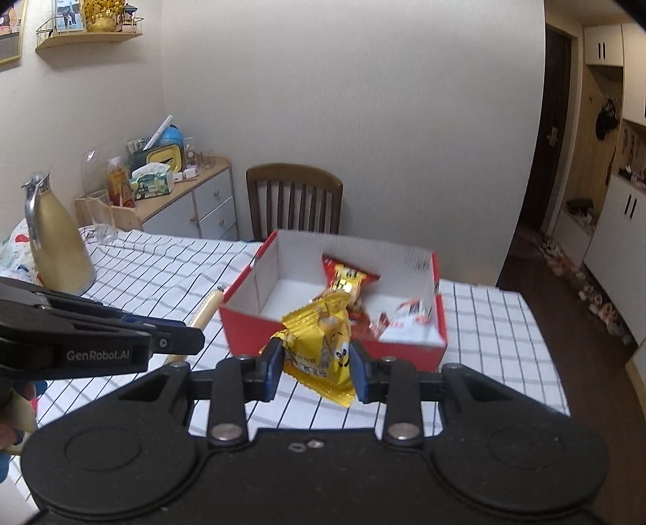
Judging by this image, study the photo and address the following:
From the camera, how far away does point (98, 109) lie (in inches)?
29.92

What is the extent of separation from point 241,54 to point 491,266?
1.419 m

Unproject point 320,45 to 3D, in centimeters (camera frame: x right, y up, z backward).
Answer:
(1.3, 84.7, -87.1)

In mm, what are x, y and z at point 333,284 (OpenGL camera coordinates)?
(26, -13, -481)

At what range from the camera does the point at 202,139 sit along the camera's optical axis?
1.178 meters

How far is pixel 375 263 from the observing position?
0.502 meters

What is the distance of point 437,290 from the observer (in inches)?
15.51

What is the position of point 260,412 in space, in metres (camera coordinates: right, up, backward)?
(-0.071, -0.173, -0.348)

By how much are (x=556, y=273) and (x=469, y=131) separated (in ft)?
5.813

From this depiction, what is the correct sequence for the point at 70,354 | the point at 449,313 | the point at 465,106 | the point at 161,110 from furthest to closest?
the point at 161,110
the point at 465,106
the point at 449,313
the point at 70,354

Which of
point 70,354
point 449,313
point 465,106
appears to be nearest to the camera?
point 70,354

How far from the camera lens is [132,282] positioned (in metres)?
0.558

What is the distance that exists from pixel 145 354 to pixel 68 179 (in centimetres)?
103.3

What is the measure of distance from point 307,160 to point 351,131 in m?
0.220

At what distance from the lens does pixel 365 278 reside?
1.600 ft

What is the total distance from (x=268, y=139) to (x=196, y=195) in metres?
0.375

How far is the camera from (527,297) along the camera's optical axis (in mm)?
1697

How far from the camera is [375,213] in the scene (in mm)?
1220

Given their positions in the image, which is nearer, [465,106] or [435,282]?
[435,282]

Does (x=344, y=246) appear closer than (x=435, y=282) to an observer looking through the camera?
No

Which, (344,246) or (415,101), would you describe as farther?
(415,101)

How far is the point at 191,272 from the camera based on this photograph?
0.589m

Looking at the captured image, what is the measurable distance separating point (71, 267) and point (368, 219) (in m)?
1.087
